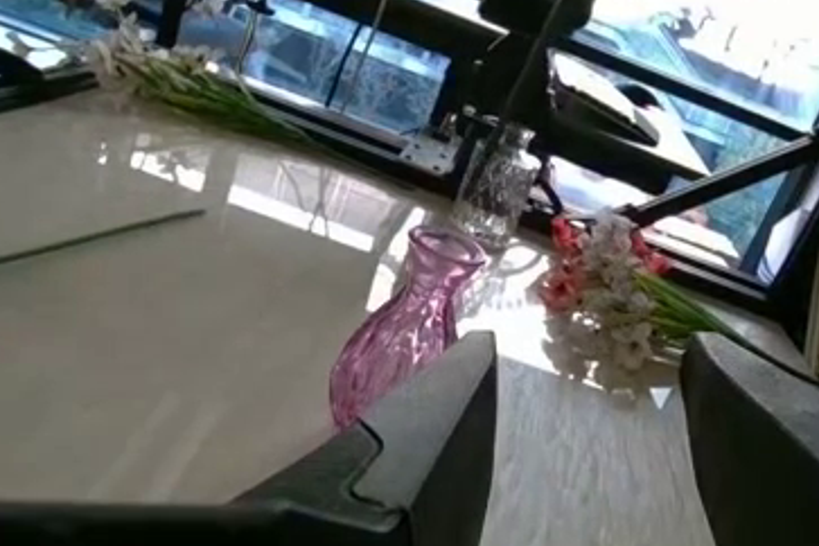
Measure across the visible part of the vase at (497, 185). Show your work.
Physical size ≈ 6.3 cm
Edges: (468, 173), (526, 197)
Size in pixels = √((526 - 468)² + (197 - 173)²) = 63 px
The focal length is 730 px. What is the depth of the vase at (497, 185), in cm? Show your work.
Distance = focal length · physical size / size in pixels = 730 · 6.3 / 63 = 73.0 cm
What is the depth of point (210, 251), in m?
0.487
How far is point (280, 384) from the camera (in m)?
0.390
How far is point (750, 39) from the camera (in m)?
3.661
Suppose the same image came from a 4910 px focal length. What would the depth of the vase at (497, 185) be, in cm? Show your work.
Distance = focal length · physical size / size in pixels = 4910 · 6.3 / 63 = 491.0 cm
